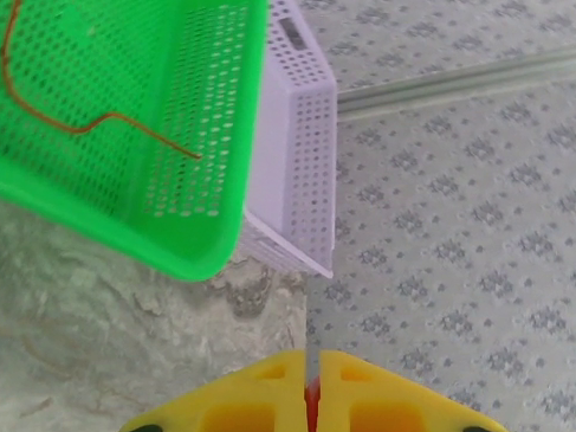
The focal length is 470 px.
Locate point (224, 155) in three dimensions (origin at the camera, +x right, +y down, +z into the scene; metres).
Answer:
(-0.055, -0.053, 0.406)

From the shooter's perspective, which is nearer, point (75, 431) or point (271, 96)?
point (75, 431)

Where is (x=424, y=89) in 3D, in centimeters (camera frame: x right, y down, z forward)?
(25.0, -23.2, 83.6)

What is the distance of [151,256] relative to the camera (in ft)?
0.937

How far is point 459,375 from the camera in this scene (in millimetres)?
696

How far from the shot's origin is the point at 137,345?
40.3 cm

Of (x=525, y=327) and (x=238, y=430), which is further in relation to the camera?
(x=525, y=327)

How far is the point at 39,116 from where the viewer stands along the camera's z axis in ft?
1.071

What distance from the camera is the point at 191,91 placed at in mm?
446

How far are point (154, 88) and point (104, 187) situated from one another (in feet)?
0.396

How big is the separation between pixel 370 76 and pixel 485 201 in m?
0.301

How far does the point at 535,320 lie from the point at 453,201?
22.3 centimetres

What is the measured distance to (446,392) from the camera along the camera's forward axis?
69.7cm

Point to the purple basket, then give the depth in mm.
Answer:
[302,146], 730 mm

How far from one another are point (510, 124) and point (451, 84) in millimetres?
126

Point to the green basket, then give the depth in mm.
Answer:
(206, 62), 457 mm

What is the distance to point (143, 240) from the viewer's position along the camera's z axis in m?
0.281

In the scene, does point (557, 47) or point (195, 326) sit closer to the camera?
point (195, 326)

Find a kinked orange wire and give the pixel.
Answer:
[64,127]

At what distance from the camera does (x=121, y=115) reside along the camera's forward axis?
1.304ft
